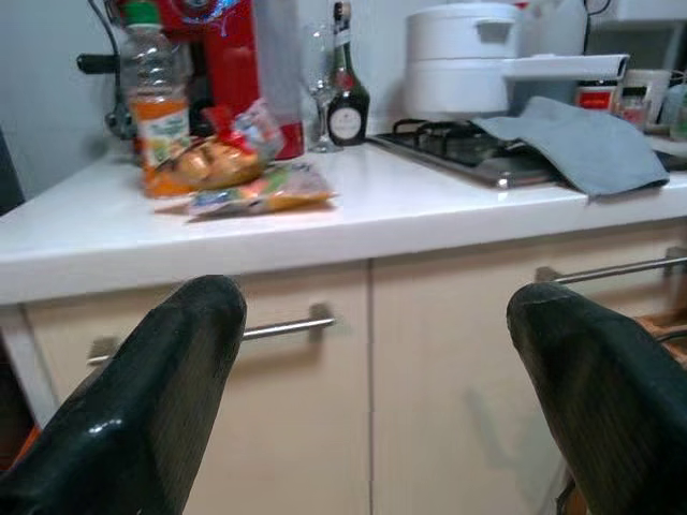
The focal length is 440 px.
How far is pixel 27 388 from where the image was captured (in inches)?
13.20

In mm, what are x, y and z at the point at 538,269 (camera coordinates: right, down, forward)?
(192, 13, 436)

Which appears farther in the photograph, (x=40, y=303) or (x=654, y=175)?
(x=654, y=175)

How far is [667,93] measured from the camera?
2.647 feet

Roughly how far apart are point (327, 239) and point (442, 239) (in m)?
0.104

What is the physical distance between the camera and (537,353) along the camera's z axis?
0.290 ft

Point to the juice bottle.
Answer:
(154, 113)

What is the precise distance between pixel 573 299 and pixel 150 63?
16.95 inches

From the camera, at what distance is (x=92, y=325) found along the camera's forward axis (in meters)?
0.328

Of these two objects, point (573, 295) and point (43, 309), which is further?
point (43, 309)

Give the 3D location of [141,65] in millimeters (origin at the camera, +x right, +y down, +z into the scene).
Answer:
(-189, -176, 399)

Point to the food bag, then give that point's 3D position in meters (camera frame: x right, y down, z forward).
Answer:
[242,178], at (-0.084, -0.063, 0.351)

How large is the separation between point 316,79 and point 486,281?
18.95 inches

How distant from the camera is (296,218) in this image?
36.3 cm

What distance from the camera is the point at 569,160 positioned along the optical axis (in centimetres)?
44.0

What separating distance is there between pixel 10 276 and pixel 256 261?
0.166 meters

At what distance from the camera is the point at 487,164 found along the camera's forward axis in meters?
0.487

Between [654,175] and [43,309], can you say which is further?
[654,175]

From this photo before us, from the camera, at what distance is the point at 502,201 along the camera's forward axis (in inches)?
15.81
